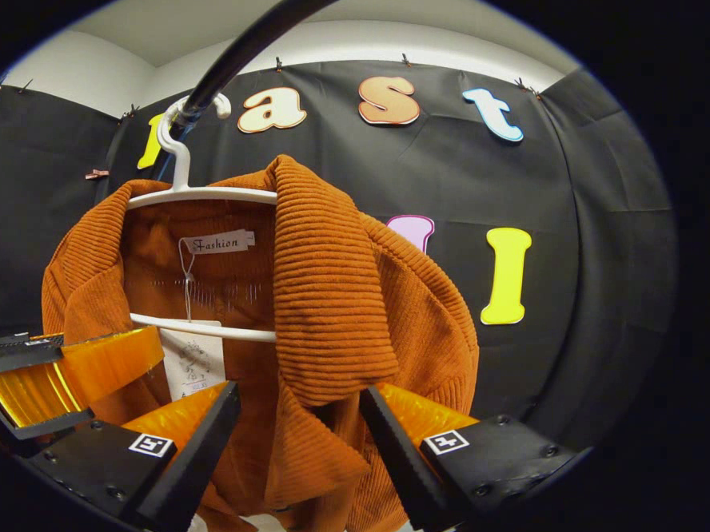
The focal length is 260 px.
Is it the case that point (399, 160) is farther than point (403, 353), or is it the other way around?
point (399, 160)

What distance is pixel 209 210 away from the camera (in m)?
0.14

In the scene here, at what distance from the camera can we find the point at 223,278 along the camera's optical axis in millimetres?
159

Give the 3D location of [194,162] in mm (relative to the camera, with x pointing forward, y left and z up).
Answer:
(645, 498, 392)

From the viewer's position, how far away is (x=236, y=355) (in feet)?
0.53

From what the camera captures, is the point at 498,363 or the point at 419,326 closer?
the point at 419,326

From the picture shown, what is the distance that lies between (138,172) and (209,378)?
3.206 feet

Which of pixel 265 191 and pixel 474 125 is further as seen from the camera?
pixel 474 125

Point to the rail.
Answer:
(248,45)

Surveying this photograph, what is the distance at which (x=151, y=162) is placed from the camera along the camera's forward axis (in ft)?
2.10

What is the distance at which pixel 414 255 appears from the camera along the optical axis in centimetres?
14.2

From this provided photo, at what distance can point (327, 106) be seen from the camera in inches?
25.69

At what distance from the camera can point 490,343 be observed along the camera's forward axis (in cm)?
58.9

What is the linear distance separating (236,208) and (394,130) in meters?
0.67

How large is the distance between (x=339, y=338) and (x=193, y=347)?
0.402 ft

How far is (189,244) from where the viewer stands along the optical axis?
0.15m

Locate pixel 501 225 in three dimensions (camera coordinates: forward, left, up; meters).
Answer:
(0.615, -0.412, 0.122)

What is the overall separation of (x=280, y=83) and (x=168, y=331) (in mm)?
957
